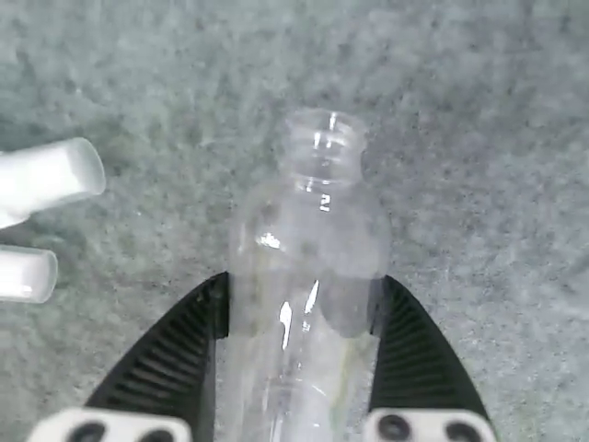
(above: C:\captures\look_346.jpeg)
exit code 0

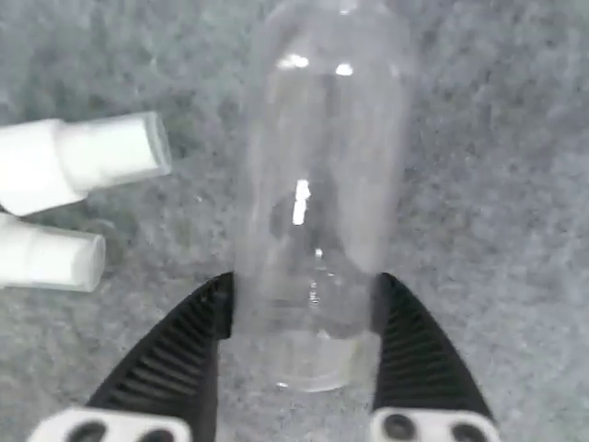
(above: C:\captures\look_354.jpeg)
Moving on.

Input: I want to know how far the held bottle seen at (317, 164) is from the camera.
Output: 11.9 cm
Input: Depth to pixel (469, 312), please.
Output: 15.3 cm
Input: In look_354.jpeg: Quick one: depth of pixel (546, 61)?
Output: 12.4 cm
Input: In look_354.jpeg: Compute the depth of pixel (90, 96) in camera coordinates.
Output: 11.8 cm
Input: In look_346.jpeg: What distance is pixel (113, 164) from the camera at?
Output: 13.0 cm
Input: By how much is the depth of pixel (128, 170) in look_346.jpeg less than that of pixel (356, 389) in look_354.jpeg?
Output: 2.9 cm
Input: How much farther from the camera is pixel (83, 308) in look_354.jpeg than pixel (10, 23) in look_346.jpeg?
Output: 2.5 cm
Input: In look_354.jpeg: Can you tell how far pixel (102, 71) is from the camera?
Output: 11.6 cm
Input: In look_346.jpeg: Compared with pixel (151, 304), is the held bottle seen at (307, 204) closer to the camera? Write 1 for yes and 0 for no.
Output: 1
